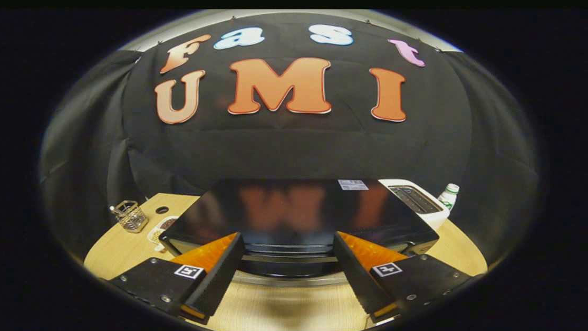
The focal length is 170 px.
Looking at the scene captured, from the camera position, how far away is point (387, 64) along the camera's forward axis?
1.631ft

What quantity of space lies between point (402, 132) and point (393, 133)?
1.81 inches

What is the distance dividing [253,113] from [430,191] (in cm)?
89.8

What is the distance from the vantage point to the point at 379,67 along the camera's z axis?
0.51 meters

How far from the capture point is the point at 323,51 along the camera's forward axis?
0.50 metres

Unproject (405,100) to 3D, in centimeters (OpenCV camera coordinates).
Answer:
(45.2, -31.4, 54.5)

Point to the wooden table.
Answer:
(273,308)

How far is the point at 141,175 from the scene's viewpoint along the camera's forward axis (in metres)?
0.73

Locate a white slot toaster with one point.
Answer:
[418,199]

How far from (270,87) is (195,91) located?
327 mm

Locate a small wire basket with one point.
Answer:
(129, 216)

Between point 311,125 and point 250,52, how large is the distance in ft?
1.37

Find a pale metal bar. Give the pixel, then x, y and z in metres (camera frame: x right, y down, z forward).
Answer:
(289, 285), at (-0.006, 0.278, 0.269)

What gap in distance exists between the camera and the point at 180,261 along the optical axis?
0.276 ft

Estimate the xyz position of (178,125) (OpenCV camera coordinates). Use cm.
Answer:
(-50.8, -21.6, 62.5)

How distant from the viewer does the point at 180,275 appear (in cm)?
6.2

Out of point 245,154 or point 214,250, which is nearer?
point 214,250

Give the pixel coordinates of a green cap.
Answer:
(453, 189)

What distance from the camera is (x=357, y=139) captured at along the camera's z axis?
60.7 cm

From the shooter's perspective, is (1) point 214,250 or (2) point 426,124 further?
(2) point 426,124

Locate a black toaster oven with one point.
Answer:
(289, 208)

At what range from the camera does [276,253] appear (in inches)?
6.27

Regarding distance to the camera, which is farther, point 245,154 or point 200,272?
point 245,154
